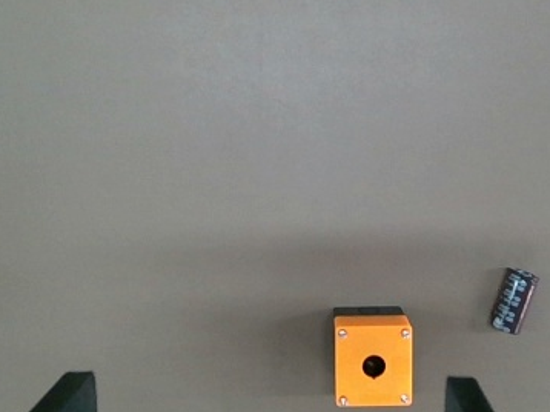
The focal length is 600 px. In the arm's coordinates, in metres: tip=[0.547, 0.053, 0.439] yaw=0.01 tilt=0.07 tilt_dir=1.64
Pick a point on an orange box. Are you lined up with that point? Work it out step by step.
Orange box: pixel (374, 357)
Spot straight below the gripper: (303, 213)
Offset right in the picture ≈ 0.067 m
Offset up in the picture ≈ -0.133 m
Picture right, in the arm's axes = (cos(yaw), sin(yaw)) = (cos(0.01), sin(0.01)) = (1.000, 0.010)
Picture up, in the arm's axes = (-sin(yaw), cos(yaw)) = (-0.010, 1.000)
Move = offset right · picture right + offset up · picture up = 0.067 · (1.000, 0.010) + (-0.133) · (-0.010, 1.000) = (0.068, -0.132) m
Target = tip + move = (0.547, 0.053) + (0.068, -0.132) = (0.615, -0.079) m
Distance to move = √(0.068² + (-0.132)²) = 0.148 m
Lined up (within 0.02 m)? 0.148 ≥ 0.02, so no
